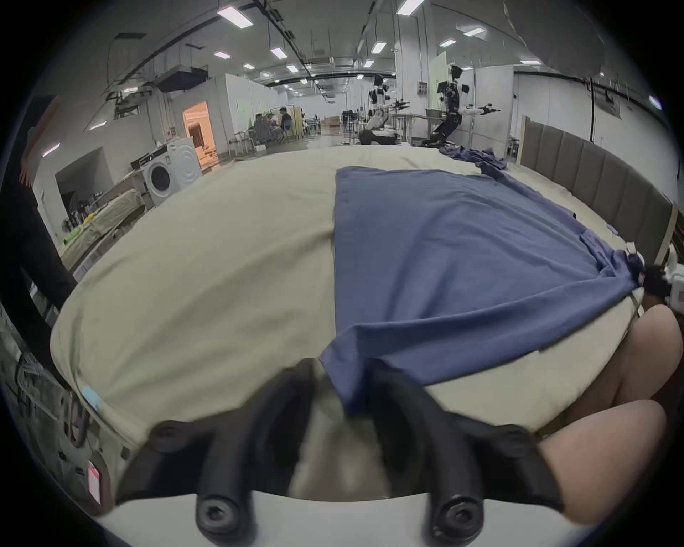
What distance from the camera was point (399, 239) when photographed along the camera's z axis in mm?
215

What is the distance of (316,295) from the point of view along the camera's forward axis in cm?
16.6

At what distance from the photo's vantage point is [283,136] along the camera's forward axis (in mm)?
5691

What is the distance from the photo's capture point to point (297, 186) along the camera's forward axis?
39.2cm

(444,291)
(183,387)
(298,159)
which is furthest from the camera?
(298,159)

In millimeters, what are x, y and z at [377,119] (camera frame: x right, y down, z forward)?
(697, -3084, 3219)

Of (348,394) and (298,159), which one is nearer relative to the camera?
(348,394)

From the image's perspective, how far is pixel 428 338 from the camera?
5.73 inches

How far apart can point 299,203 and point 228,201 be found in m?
0.189

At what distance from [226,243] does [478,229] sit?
338 mm

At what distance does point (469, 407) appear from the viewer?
0.303ft

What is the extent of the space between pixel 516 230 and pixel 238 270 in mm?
384

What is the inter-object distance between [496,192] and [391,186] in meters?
0.264

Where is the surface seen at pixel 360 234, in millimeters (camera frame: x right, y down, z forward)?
(21, -46, 228)

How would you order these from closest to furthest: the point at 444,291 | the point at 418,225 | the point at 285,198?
1. the point at 444,291
2. the point at 418,225
3. the point at 285,198

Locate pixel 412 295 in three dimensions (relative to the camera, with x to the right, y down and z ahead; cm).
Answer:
(5.7, 1.7, 15.7)

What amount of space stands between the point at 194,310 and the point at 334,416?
0.154 metres

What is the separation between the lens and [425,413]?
76mm

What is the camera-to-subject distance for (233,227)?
0.276m

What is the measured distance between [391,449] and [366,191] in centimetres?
34.6

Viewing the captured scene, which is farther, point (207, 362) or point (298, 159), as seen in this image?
point (298, 159)

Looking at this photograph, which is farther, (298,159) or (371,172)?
(298,159)

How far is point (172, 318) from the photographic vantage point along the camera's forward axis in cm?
14.9
